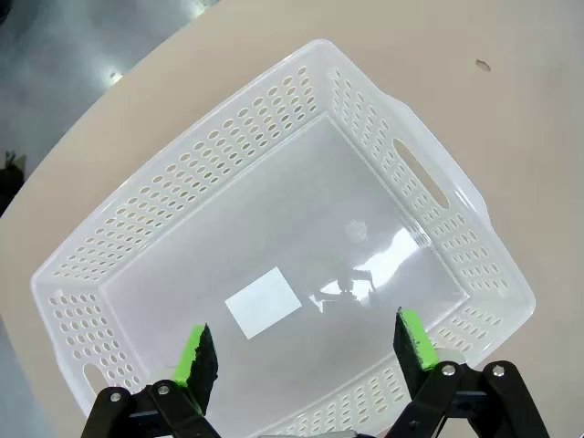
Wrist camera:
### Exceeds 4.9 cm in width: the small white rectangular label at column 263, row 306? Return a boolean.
false

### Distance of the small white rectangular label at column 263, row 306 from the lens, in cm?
Its depth is about 24.5 cm.

